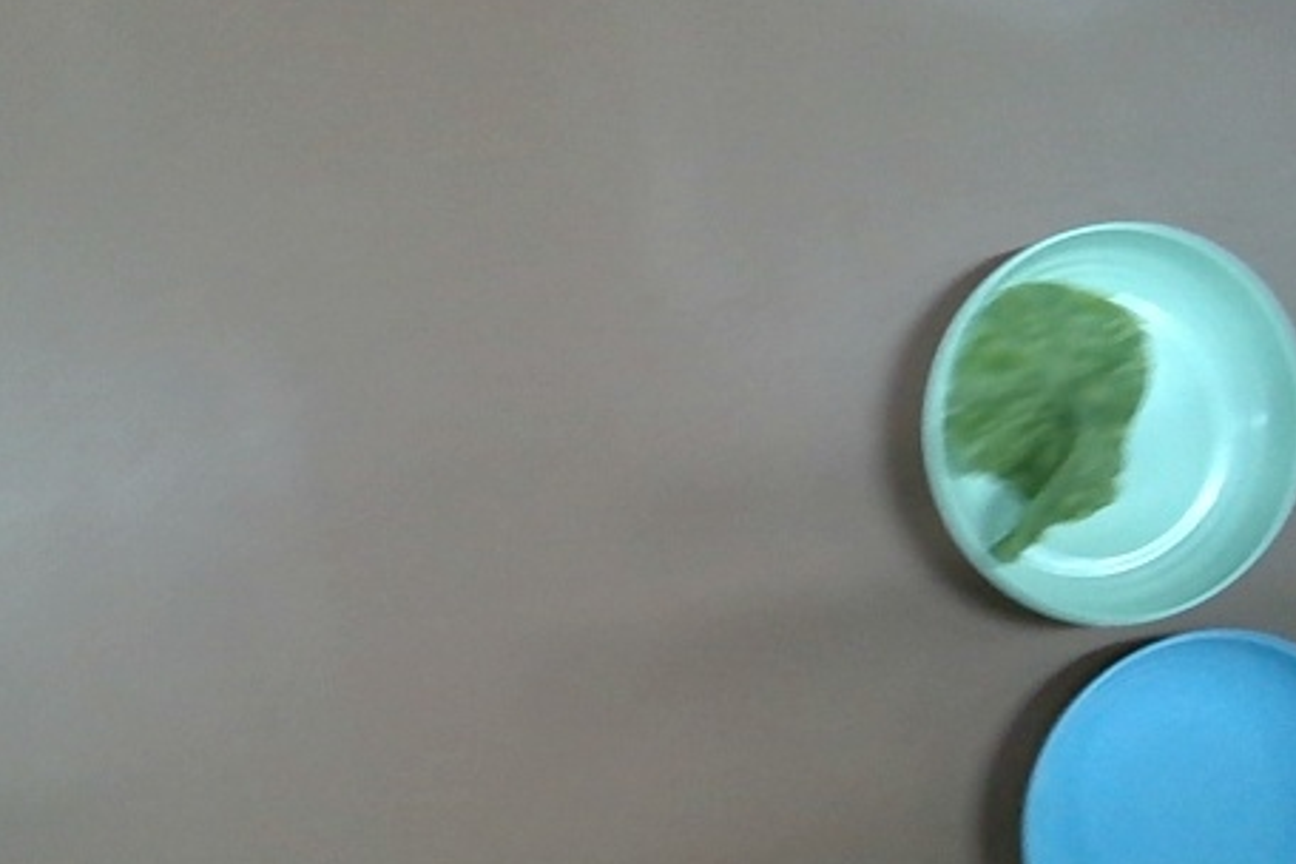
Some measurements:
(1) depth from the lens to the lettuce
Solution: 54.6 centimeters
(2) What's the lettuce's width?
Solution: 9.5 centimeters
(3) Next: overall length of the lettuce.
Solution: 14.0 centimeters
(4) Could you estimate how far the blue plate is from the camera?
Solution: 57.1 centimeters
